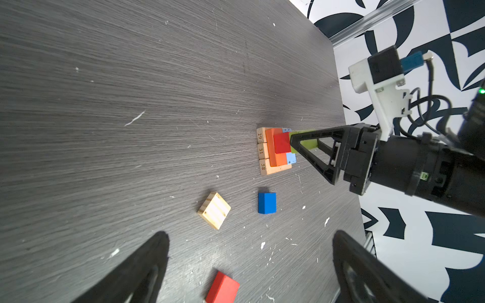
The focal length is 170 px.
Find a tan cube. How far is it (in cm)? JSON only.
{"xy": [214, 209], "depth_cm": 20.4}
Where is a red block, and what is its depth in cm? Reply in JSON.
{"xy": [282, 138], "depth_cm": 26.5}
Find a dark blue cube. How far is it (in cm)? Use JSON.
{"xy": [266, 198], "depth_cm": 26.7}
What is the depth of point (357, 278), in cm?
7.7
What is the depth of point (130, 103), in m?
0.17
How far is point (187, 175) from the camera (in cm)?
20.1
